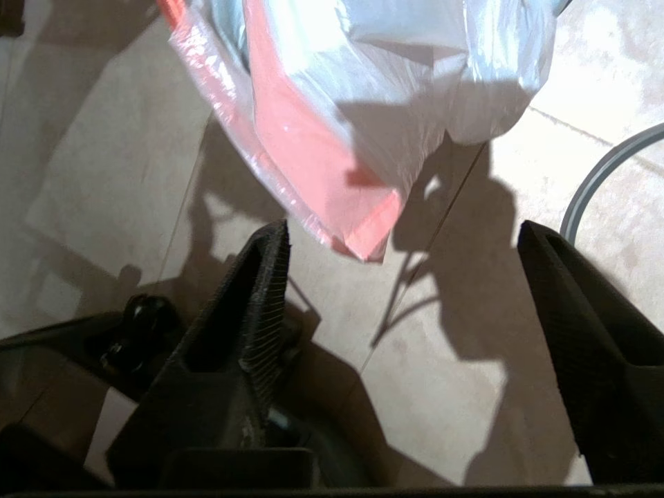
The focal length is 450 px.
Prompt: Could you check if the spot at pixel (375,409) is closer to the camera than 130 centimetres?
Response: yes

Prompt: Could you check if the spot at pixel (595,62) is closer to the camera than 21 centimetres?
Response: no

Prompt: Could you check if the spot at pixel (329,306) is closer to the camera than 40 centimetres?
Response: no

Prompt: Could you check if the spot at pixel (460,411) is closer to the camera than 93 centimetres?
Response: yes

